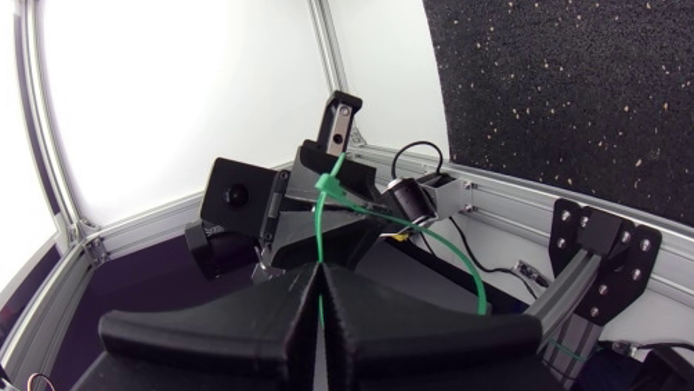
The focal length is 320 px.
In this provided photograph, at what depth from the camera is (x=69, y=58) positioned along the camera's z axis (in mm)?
466

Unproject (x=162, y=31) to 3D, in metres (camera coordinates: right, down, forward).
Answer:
(-0.426, -0.385, 0.568)

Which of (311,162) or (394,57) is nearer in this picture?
(311,162)

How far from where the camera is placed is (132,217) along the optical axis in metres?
0.620

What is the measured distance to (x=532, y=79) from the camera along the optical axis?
33.1cm

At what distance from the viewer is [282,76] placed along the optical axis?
73.8 cm

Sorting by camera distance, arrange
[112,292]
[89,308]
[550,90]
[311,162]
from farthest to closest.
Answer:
[112,292] → [89,308] → [550,90] → [311,162]

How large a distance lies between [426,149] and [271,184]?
452 millimetres

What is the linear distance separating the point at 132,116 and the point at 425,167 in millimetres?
652

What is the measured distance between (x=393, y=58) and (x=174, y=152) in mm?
534

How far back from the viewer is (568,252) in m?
0.327

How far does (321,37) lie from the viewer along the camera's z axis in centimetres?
73.0

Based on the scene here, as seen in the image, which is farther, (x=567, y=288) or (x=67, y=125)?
(x=67, y=125)

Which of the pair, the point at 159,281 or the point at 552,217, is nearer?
the point at 552,217

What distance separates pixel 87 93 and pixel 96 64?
0.072 m

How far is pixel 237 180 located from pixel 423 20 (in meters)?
0.443

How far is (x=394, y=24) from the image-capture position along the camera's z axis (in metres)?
0.529

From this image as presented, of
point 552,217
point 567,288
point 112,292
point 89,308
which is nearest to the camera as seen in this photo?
point 567,288

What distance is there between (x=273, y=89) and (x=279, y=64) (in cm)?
6.7

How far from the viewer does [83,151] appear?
1.774 feet

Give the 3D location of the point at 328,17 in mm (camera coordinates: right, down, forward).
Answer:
(-41, -454, 709)

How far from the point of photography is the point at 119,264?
92.37 inches

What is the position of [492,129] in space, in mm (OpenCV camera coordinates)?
(218, -96, 425)
